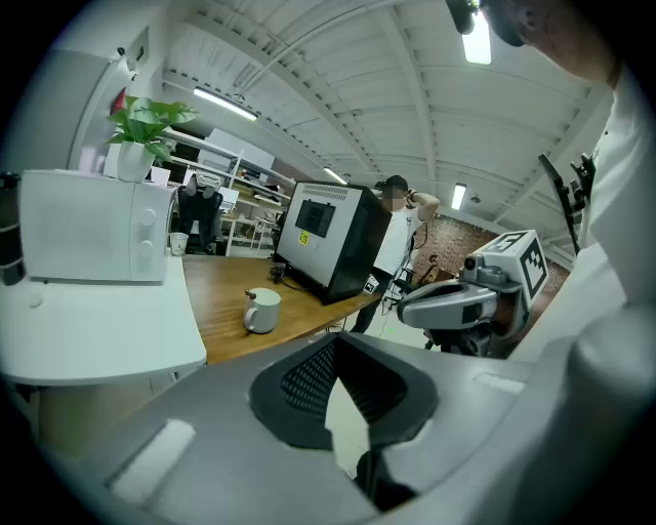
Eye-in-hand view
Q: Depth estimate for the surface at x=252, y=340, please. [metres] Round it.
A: 0.32 metres.
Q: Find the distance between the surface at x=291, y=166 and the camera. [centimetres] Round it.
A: Around 392 centimetres.
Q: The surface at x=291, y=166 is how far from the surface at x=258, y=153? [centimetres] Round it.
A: Around 97 centimetres, point to point.
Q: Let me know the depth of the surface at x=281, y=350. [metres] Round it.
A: Roughly 0.08 metres from the viewpoint.
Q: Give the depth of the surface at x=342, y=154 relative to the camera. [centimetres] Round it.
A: Around 329 centimetres.
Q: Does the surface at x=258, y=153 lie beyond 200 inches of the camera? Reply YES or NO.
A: NO.
